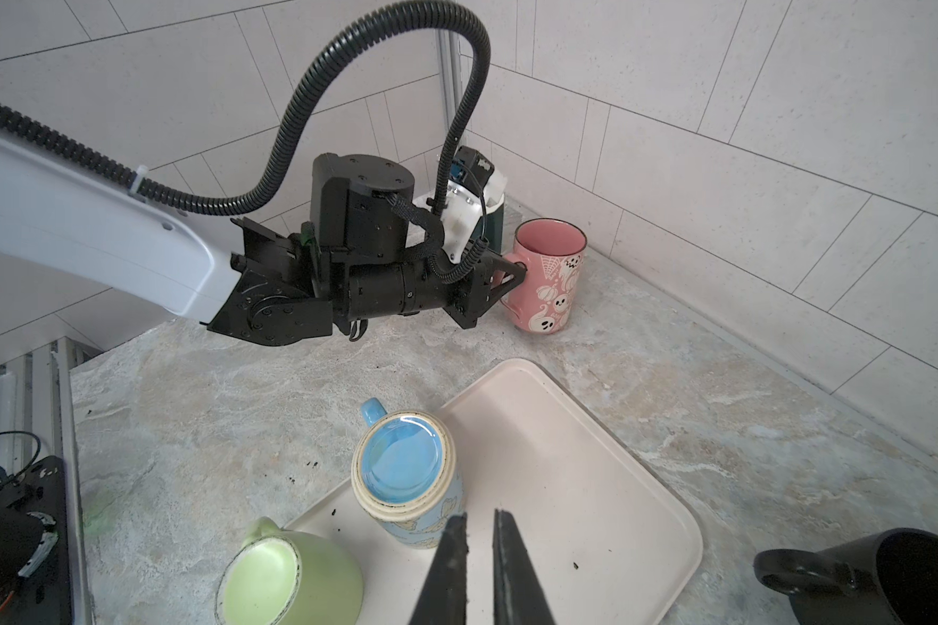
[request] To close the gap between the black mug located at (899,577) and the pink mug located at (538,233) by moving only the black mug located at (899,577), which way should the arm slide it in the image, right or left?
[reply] left
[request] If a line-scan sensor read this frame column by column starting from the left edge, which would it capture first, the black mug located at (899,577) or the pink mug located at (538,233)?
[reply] the pink mug
